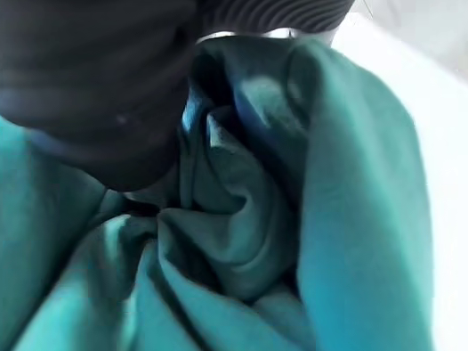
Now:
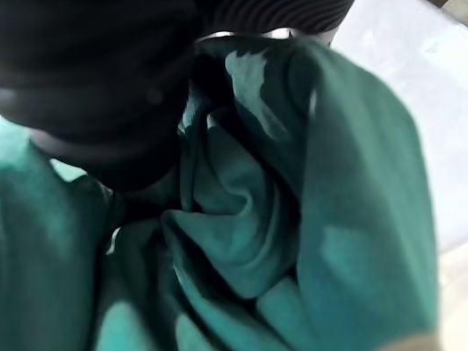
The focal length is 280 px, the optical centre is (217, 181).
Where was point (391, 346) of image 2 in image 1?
out of view
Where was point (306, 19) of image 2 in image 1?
on the gripper
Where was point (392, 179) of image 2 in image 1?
moved
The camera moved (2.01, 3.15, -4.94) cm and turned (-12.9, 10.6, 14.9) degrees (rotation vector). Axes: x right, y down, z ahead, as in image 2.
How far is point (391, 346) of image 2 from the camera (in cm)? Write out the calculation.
Match in image 1: out of view, so can't triangulate
Depth by eye ≈ 6.9 cm
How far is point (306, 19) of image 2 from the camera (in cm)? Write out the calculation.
Match in image 1: it moves with the camera, so can't triangulate
Depth by eye ≈ 7.7 cm
